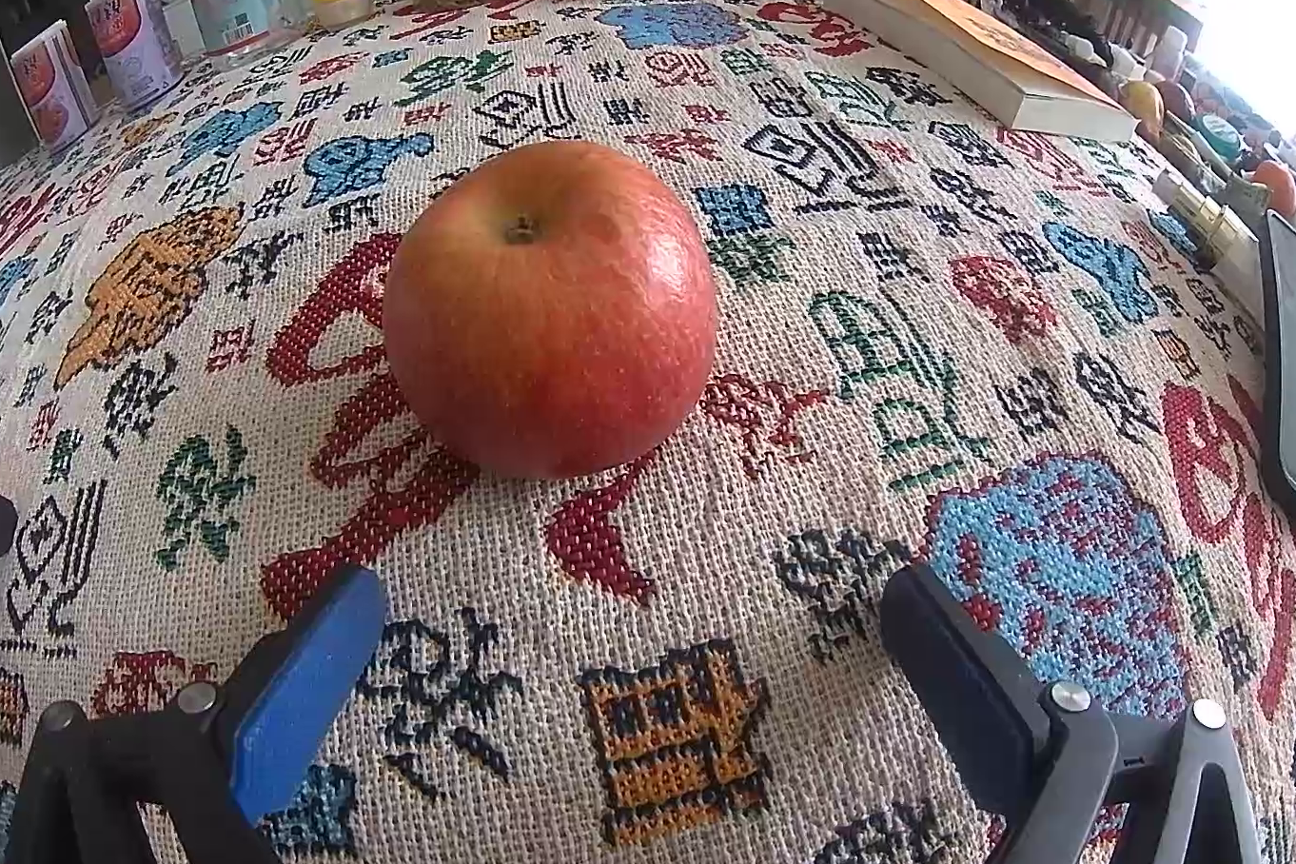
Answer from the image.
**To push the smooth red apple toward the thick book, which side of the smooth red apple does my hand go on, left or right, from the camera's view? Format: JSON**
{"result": "left"}

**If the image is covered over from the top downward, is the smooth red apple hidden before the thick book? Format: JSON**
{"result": "no"}

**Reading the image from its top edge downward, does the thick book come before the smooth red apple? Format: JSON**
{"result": "yes"}

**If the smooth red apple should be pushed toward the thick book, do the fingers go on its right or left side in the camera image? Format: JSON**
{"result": "left"}

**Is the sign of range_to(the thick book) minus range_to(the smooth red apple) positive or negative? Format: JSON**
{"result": "positive"}

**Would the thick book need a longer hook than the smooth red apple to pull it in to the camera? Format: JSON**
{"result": "yes"}

